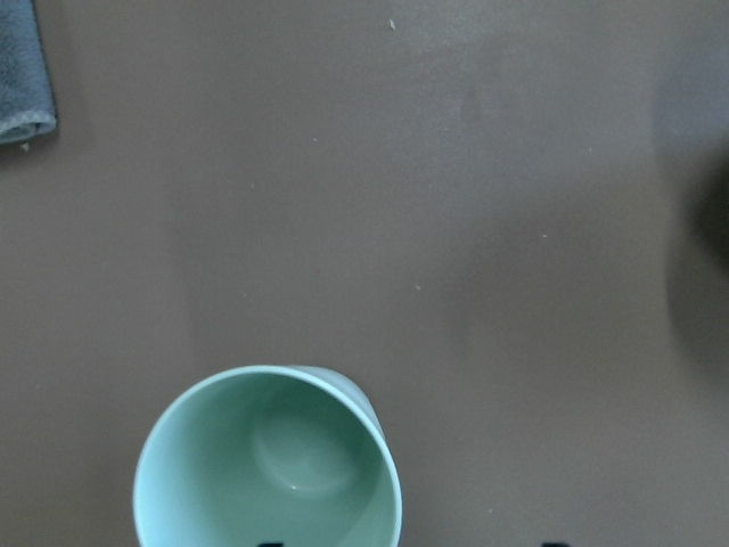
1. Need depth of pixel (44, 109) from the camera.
Looks like 9.7 in.
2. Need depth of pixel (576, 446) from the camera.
Looks like 9.0 in.
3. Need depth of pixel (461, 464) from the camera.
Looks like 9.1 in.
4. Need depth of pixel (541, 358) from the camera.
Looks like 9.1 in.
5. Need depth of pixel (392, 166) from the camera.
Looks like 9.5 in.
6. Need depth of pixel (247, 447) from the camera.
Looks like 8.9 in.
